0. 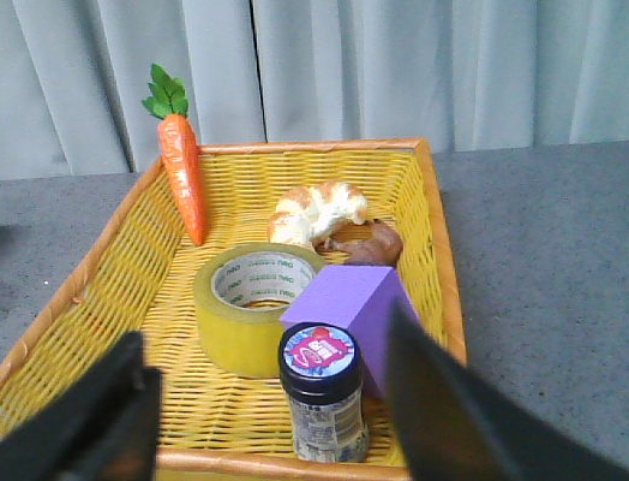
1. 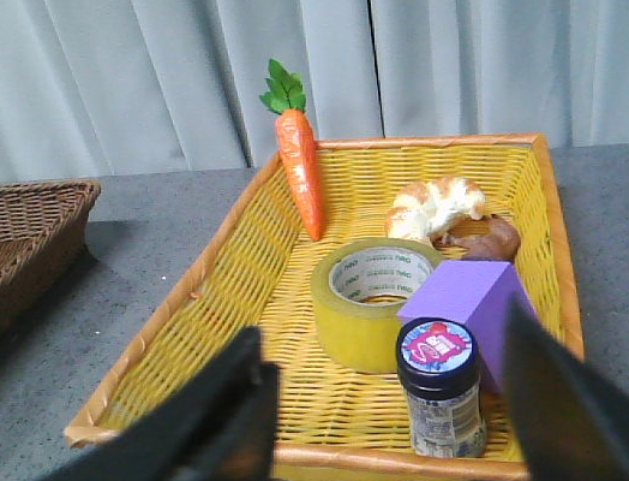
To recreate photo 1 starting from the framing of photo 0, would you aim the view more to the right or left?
left
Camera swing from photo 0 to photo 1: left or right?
left
